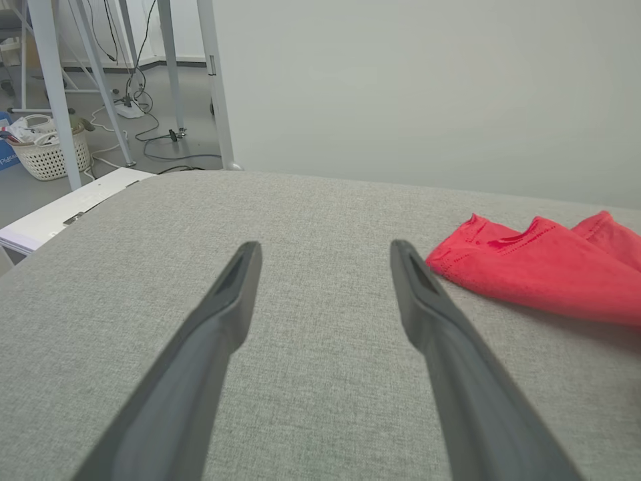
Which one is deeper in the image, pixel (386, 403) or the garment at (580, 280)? The garment at (580, 280).
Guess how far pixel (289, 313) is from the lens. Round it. 23 cm.
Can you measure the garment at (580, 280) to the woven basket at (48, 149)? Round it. 145 cm.
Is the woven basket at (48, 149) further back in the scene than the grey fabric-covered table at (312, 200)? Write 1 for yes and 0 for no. 1
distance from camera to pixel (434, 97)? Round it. 54 cm.
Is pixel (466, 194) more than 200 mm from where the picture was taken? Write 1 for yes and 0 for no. 1
